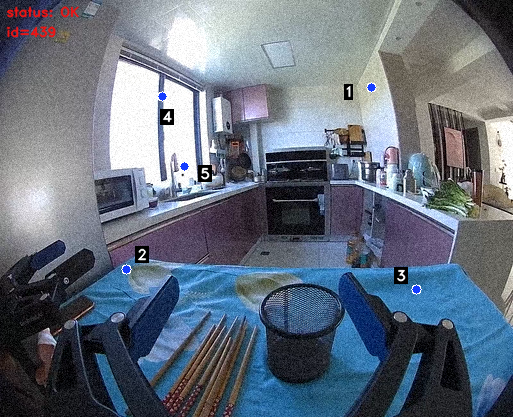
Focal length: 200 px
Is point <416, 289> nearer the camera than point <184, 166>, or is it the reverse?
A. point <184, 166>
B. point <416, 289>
B
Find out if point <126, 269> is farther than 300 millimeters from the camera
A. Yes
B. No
A
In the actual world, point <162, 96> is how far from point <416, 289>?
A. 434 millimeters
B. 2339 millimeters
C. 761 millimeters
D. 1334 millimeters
B
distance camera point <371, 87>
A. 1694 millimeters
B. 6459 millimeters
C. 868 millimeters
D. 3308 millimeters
A
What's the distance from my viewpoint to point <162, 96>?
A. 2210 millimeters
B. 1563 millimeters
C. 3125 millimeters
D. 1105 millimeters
B
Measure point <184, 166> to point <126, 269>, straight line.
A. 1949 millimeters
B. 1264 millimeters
A
